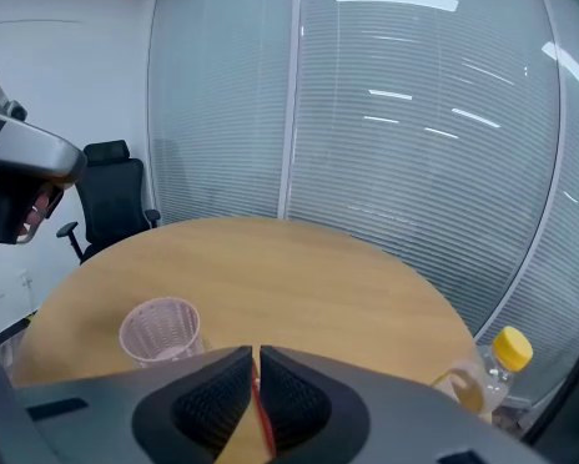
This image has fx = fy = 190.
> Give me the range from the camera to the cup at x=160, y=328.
It's about 18.2 cm away.
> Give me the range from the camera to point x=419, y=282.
It's about 50.5 cm away.
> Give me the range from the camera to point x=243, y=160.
It's about 87.9 cm away.
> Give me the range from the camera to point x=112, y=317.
It's about 21.8 cm away.
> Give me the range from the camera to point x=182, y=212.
It's about 115.5 cm away.
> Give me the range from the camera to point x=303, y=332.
It's about 28.5 cm away.
